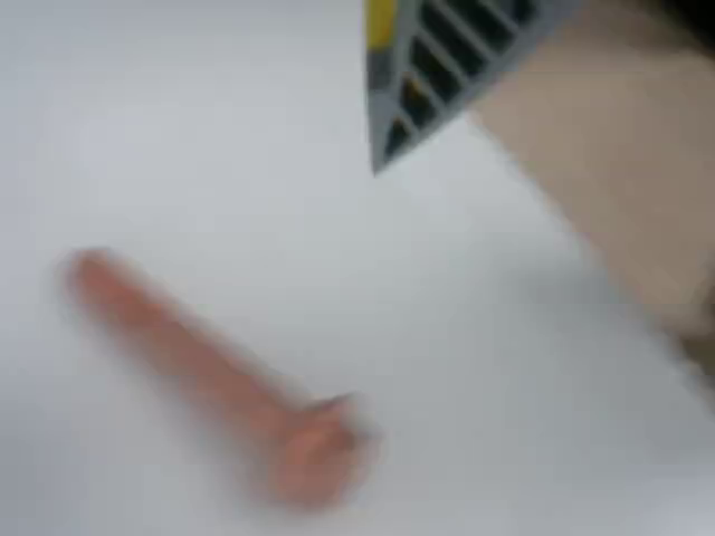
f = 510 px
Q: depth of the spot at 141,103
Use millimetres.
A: About 192 millimetres.
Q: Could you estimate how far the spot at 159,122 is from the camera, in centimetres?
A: About 19.5 centimetres.
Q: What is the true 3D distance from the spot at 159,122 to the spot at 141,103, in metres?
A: About 0.009 metres.
